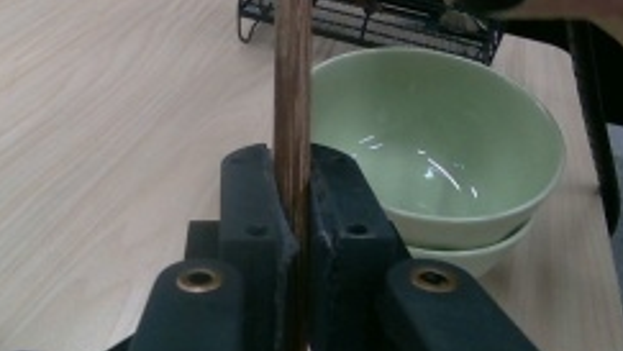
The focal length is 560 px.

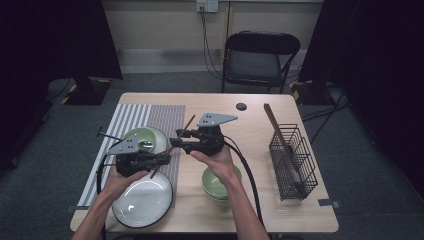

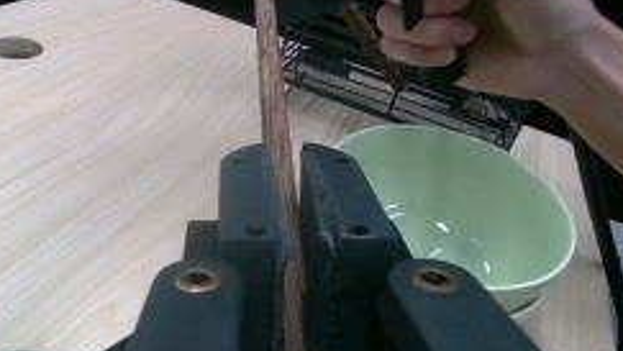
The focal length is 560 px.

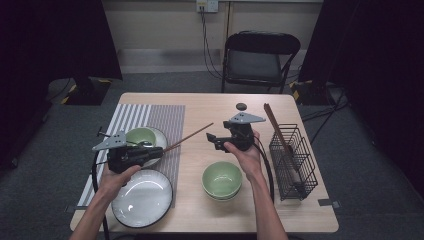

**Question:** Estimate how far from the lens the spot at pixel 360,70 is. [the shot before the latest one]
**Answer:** The spot at pixel 360,70 sits about 0.561 m away.

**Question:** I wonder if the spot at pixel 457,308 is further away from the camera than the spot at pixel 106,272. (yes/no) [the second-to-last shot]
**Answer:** No.

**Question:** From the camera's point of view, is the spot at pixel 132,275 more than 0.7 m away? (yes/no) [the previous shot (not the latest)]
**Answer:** No.

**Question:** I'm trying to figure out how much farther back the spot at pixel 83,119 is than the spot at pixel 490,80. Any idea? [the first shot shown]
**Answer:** 0.061 m more distance.

